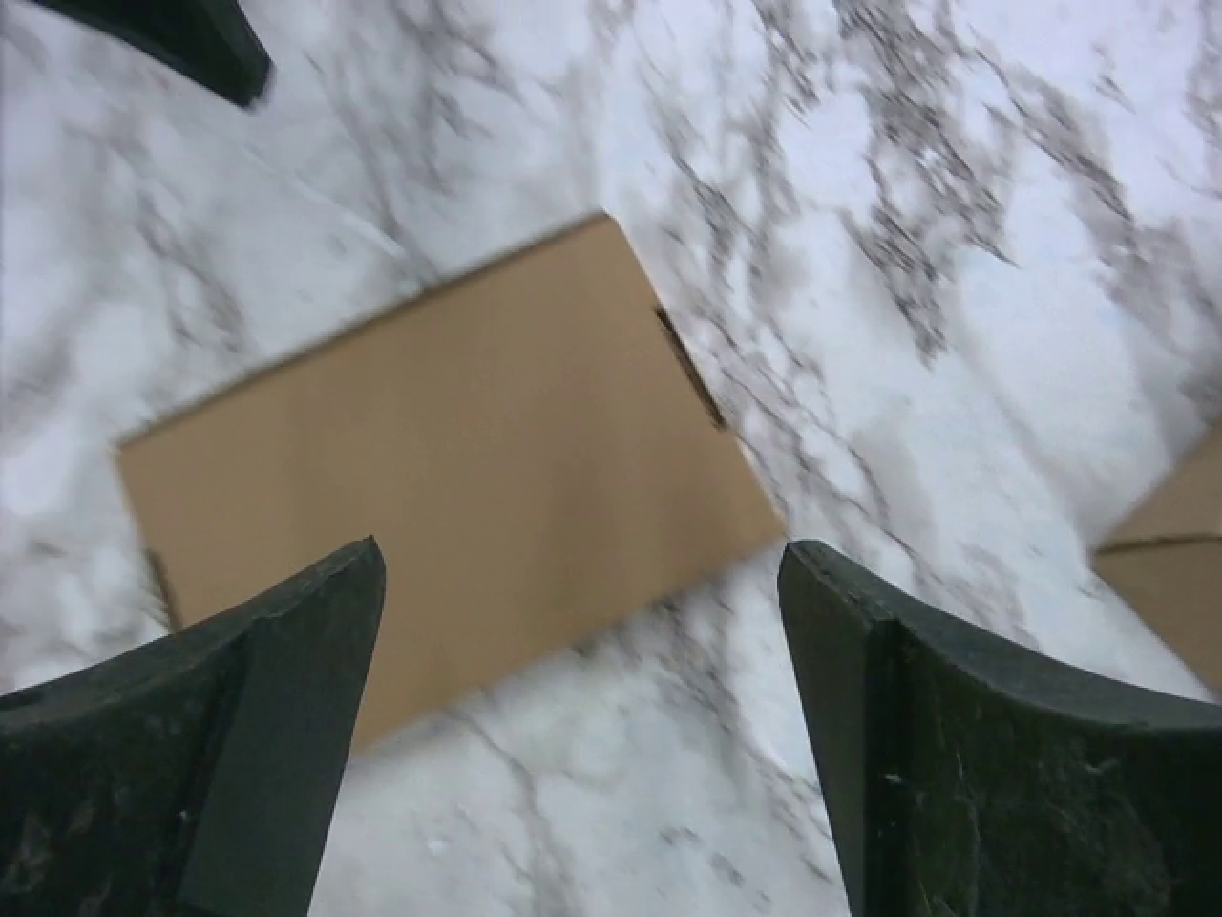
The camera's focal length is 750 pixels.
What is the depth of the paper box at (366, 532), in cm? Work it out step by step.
True size ≈ 19.2 cm
Endpoints: (184, 624), (691, 369)
Size in the image = √((691 − 184)² + (624 − 369)²) = 568 px
Distance = focal length × true size ÷ size in the image = 750 × 19.2 ÷ 568 = 25.4 cm
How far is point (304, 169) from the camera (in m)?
0.32
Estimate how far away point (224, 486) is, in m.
0.26
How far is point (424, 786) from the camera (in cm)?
26.9
